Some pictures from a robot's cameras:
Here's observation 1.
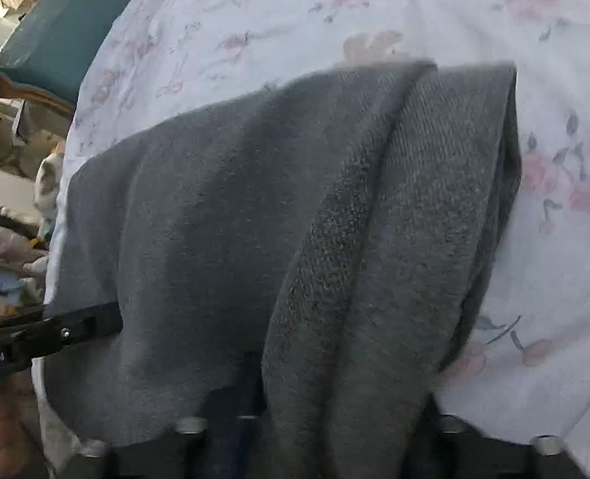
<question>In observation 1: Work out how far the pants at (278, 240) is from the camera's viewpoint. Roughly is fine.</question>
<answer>115mm.</answer>
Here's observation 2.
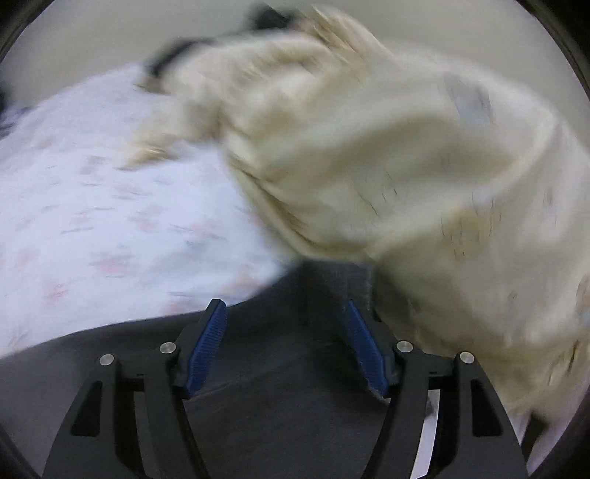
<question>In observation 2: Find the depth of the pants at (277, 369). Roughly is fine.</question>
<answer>178mm.</answer>
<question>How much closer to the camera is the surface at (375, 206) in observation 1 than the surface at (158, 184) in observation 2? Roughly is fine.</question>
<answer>173mm.</answer>
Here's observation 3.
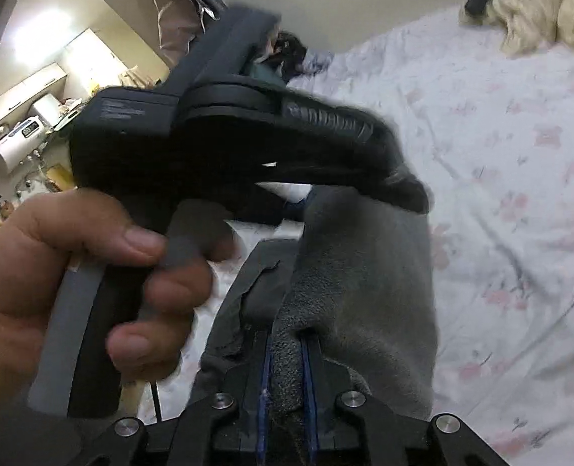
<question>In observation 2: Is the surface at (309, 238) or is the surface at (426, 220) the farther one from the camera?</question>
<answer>The surface at (309, 238).</answer>
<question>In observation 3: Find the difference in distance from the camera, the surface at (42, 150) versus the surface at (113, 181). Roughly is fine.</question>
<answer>2023mm.</answer>
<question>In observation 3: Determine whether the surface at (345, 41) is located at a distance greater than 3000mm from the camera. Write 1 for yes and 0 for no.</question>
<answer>0</answer>
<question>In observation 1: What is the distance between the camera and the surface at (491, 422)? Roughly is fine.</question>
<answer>87mm.</answer>
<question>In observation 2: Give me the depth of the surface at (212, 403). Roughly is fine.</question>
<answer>146mm.</answer>
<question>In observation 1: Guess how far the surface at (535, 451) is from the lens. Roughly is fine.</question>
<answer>54mm.</answer>
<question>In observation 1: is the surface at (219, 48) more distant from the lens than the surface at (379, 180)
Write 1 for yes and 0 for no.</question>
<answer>1</answer>
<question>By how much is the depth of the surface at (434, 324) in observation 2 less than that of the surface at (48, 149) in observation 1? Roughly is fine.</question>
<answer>1955mm.</answer>
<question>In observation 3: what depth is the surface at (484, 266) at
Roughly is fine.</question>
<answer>257mm.</answer>
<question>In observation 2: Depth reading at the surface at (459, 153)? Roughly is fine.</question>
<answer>118mm.</answer>
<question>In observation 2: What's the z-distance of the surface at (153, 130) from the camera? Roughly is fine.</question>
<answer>309mm.</answer>
